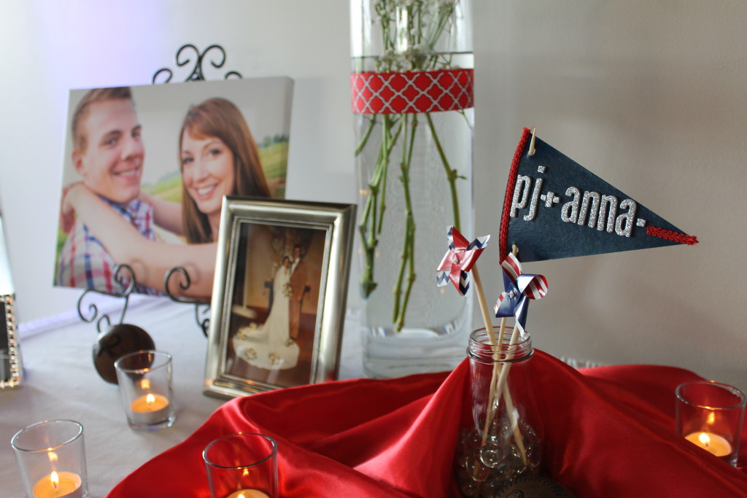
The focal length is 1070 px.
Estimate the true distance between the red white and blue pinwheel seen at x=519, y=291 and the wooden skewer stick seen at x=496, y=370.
0.066 meters
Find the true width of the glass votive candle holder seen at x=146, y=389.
0.047 meters
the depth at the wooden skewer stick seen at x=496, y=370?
0.803 meters
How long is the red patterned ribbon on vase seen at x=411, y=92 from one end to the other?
0.107 meters
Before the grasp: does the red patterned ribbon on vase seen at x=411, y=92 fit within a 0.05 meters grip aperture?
yes
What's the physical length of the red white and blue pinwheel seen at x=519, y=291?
0.054 meters
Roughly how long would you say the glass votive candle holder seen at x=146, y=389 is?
0.076 meters
